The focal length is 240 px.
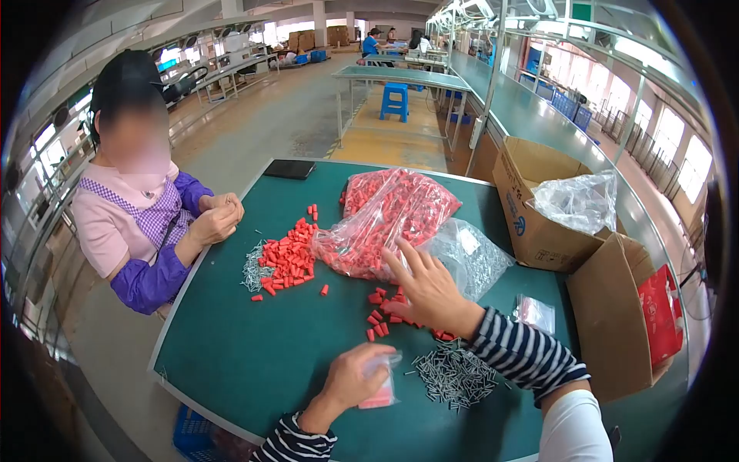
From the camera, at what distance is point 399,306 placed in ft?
1.15

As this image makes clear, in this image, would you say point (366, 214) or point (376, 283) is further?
point (366, 214)

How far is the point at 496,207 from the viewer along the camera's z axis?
62.6 centimetres

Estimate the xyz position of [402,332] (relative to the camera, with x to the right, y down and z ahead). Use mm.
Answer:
(73, 179, 406)

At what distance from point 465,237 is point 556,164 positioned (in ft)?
1.75

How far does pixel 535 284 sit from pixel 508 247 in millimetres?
123

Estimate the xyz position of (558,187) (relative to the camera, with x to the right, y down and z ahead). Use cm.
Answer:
(43.8, -10.8, 38.7)

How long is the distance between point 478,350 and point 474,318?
1.84 inches

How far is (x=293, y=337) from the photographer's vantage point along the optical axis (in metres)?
0.40

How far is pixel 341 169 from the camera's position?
2.339ft

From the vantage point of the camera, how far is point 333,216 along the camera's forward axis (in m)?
0.59

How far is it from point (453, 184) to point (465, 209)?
0.12 metres

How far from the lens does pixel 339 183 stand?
672 millimetres

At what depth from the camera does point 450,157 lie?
205.0 centimetres

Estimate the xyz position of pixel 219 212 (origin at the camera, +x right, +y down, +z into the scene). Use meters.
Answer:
(-0.290, -0.046, 0.416)

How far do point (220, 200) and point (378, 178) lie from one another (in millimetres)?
422

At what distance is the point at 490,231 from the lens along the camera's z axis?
0.56 meters

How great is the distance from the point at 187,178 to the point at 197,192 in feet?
0.27

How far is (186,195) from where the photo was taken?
57.0 centimetres

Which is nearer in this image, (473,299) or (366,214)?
(473,299)
